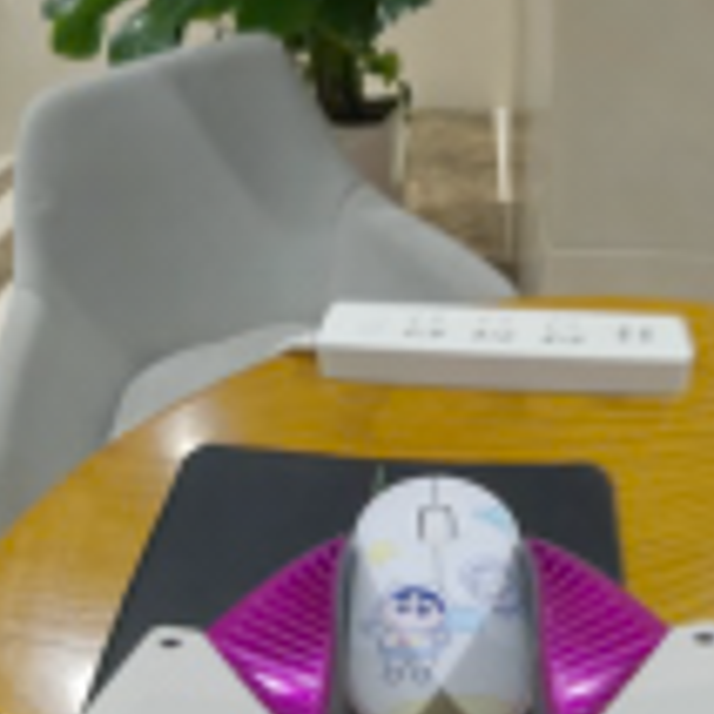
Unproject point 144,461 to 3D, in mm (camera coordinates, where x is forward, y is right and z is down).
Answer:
(353, -136, 66)

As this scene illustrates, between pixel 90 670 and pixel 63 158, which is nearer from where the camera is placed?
pixel 90 670

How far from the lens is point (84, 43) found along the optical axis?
4.177 feet

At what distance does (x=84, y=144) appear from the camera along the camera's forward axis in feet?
2.653

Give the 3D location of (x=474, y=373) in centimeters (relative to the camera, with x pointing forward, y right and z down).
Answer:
(35.9, 7.2, 1.1)

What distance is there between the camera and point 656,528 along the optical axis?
0.877 ft

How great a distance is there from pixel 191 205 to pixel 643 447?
2.568 ft

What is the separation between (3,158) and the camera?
384.8cm

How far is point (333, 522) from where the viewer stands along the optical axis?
303 millimetres

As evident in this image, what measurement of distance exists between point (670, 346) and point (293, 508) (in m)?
0.245

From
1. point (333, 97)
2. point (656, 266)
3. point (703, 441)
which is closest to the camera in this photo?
point (703, 441)

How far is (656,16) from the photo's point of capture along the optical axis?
0.567 meters

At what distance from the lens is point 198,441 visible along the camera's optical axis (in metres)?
0.362

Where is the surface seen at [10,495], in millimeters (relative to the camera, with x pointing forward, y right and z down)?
(550, -387, 154)

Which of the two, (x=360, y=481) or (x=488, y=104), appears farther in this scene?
(x=488, y=104)

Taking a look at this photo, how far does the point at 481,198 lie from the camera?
2352mm

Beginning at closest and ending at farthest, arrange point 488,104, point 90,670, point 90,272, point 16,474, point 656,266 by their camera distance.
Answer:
point 90,670 → point 16,474 → point 656,266 → point 90,272 → point 488,104

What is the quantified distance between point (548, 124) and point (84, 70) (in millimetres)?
3741

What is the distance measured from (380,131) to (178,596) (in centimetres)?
142.7

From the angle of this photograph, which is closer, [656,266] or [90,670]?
[90,670]

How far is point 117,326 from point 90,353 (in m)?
0.073

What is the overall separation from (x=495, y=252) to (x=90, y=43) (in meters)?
1.495

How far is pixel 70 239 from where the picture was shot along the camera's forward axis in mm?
824
